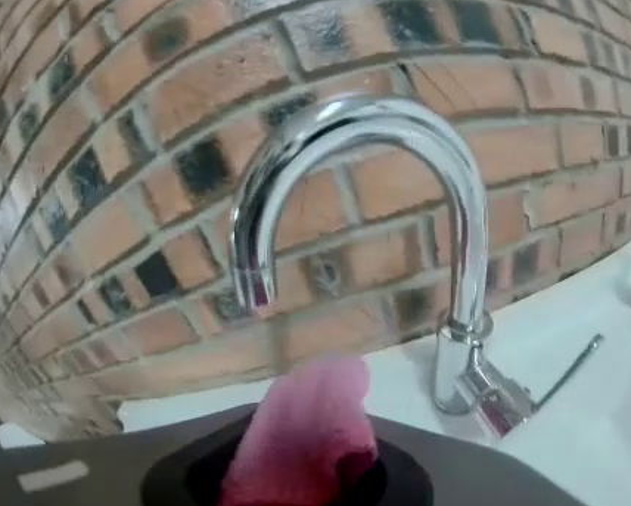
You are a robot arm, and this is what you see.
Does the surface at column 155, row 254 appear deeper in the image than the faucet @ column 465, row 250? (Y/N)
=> Y
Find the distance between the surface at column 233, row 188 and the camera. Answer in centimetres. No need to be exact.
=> Looks like 17 centimetres.
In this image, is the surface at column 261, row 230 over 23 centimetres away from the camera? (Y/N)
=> N
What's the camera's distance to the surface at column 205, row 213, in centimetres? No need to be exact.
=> The depth is 17 centimetres.
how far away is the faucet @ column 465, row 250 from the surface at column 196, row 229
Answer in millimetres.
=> Close to 199 millimetres.
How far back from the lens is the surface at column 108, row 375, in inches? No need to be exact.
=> Its depth is about 9 inches.
